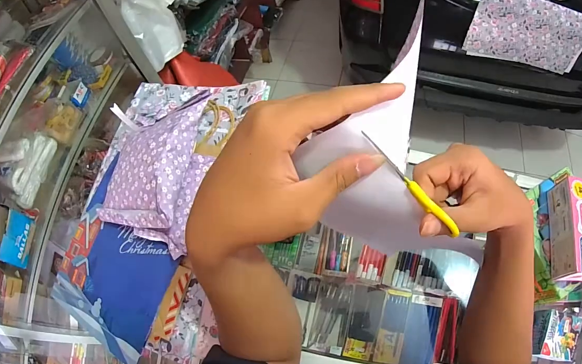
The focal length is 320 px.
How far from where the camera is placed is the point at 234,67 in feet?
5.48

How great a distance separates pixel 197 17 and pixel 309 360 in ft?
5.13

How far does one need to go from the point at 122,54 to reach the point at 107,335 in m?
0.69

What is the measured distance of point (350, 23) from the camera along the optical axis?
1196 mm

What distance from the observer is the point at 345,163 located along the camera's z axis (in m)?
0.21

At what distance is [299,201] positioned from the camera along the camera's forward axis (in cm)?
19.2

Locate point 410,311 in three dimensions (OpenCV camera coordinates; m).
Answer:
(0.237, 0.268, 0.587)

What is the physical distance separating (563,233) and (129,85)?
123.8 cm

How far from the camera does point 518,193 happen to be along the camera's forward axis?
0.776 feet

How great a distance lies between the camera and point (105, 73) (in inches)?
28.53

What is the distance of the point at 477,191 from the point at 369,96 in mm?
129

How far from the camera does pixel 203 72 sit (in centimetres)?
106.7

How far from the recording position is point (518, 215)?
236 millimetres

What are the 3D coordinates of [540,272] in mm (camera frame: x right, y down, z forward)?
(331, 127, 323)

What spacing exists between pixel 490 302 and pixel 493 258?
0.05 m

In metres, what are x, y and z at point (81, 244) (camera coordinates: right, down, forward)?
(-0.412, 0.117, 0.517)

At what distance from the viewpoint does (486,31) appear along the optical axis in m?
0.89
